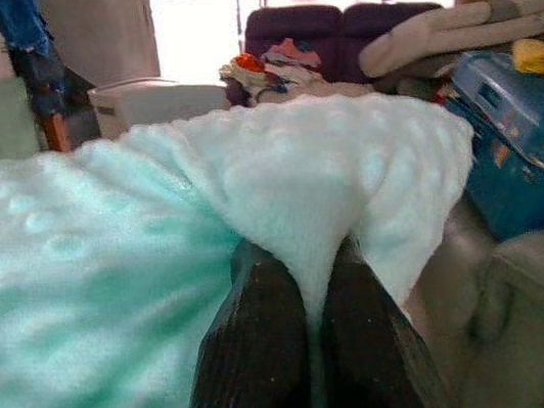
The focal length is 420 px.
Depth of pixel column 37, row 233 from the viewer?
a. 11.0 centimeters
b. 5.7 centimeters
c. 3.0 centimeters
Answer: a. 11.0 centimeters
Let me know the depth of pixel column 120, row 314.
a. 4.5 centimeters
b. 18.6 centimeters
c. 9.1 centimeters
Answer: c. 9.1 centimeters
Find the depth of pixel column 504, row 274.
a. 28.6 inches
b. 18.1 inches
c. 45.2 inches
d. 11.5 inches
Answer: a. 28.6 inches
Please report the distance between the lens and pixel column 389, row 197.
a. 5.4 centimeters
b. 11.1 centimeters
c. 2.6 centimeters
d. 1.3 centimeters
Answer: b. 11.1 centimeters
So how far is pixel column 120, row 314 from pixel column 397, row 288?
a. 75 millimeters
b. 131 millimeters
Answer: a. 75 millimeters
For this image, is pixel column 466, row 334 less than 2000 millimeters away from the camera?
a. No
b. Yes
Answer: b. Yes
